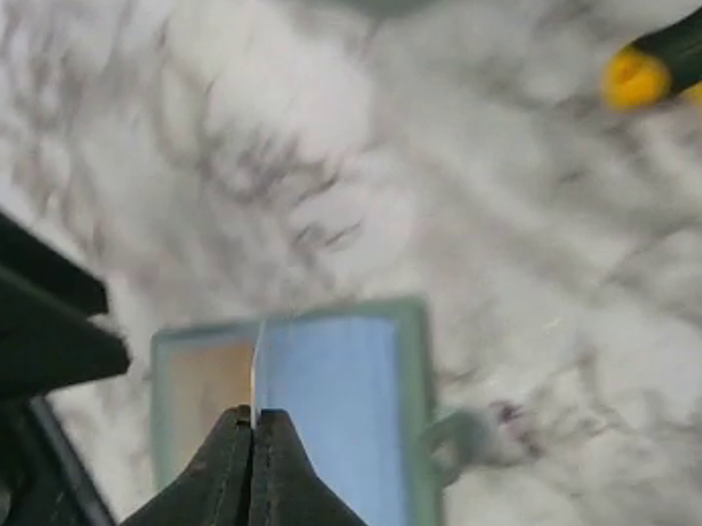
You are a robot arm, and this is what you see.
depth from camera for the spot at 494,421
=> about 29.0 cm
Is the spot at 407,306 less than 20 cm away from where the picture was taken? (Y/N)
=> N
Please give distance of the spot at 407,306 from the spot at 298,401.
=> about 6.3 cm
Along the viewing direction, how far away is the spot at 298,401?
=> about 33.2 cm
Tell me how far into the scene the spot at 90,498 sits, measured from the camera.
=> about 43.7 cm
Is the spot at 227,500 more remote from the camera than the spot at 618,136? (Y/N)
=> N
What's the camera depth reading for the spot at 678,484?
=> about 25.1 cm
